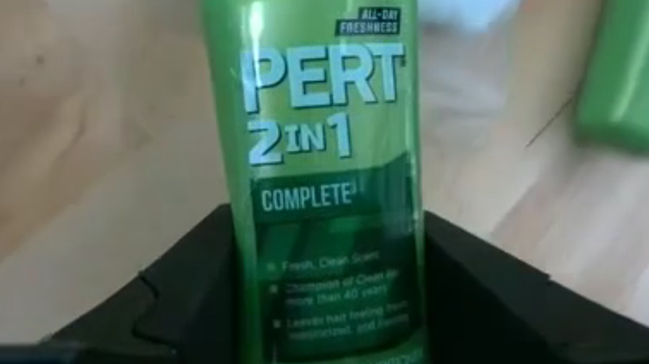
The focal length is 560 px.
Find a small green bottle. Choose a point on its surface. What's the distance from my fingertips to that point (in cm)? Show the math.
Where the fingertips would meet: at (327, 231), depth ≈ 11.0 cm
Small green bottle: at (313, 163), depth ≈ 8.1 cm
Ahead = object depth - fingertip depth = 8.1 - 11.0 = -2.9 cm
Right of the fingertips ≈ -0.5 cm
Down from the fingertips ≈ -1.5 cm
Distance = √(ahead² + right² + down²) = √((-2.9)² + (-0.5)² + (-1.5)²) = 3.3 cm
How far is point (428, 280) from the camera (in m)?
0.091
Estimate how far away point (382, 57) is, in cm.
8.3
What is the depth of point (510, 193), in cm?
17.5
